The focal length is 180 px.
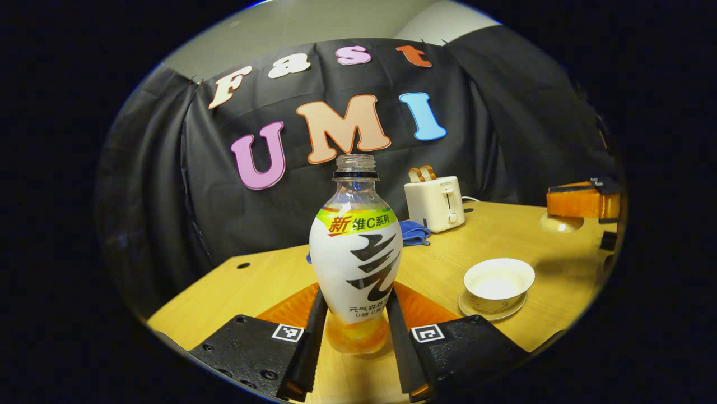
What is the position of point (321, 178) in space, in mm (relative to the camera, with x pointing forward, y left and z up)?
(696, 142, 123)

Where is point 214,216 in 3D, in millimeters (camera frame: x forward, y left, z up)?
(609, 634, -57)

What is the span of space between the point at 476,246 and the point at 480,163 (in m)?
0.611

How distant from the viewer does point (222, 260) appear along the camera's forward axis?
2.042 feet

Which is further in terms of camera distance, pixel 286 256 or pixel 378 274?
pixel 286 256

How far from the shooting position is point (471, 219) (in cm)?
51.2

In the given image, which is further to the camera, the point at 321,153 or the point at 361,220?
the point at 321,153

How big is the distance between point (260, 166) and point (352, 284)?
74.3cm

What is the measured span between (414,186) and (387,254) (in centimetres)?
47.4

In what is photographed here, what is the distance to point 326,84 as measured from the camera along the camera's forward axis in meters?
0.651

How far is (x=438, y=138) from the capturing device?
0.737 m

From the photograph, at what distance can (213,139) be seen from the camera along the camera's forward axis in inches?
23.38

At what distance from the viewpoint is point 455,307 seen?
16.8 centimetres

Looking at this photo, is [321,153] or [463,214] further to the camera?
[321,153]

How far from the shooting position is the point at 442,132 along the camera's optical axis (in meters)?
0.727

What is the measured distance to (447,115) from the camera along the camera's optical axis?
711mm

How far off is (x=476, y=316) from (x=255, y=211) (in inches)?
30.63
